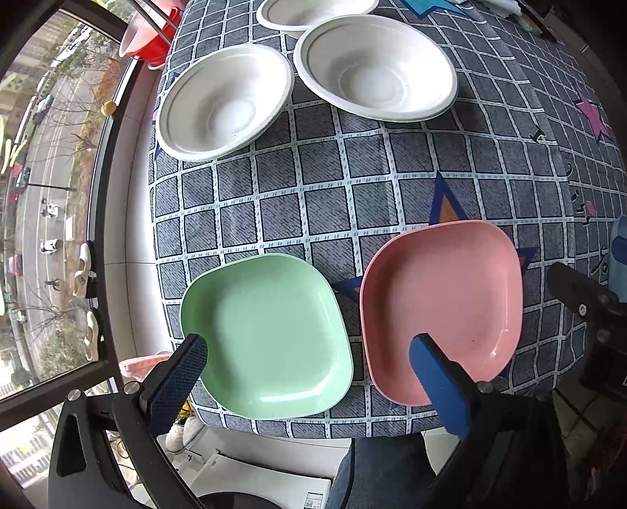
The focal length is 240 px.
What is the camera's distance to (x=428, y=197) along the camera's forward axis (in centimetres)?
17.9

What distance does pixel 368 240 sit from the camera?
0.192 metres

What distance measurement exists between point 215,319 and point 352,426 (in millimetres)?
172

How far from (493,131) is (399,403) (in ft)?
0.895

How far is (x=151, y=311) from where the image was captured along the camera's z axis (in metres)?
0.947

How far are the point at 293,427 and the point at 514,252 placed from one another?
269 mm

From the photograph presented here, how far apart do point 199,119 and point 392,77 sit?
199 mm

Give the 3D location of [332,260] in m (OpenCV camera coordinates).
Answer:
(0.021, -0.005, 0.199)

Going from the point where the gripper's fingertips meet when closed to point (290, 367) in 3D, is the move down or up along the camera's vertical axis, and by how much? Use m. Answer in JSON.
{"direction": "down", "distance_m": 0.058}

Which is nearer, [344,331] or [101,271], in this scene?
[344,331]

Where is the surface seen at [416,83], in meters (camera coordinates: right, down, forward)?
(0.100, -0.168, 0.157)

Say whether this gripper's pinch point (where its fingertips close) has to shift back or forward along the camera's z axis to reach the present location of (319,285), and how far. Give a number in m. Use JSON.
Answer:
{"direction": "forward", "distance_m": 0.057}

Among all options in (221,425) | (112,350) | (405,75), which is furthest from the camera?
(112,350)

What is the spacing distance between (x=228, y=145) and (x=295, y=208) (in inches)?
3.04

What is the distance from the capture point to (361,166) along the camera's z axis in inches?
7.47

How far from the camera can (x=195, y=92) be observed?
181 mm

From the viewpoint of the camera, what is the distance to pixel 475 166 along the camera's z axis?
0.167m

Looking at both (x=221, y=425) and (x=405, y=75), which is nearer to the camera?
(x=405, y=75)

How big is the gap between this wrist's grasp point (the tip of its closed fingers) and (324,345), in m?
0.079

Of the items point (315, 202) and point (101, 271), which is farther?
point (101, 271)

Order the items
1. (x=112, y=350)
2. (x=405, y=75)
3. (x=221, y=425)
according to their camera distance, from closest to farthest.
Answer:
(x=405, y=75) → (x=221, y=425) → (x=112, y=350)

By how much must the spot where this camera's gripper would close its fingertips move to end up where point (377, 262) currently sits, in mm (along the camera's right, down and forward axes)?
(54, -38, 47)

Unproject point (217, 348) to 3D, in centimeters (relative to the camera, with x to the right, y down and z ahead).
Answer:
(-8.9, 8.1, 21.7)

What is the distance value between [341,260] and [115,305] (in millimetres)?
1213

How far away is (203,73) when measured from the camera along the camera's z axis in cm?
17.0

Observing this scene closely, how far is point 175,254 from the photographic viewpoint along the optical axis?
0.720 feet

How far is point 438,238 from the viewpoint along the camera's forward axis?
0.575 ft
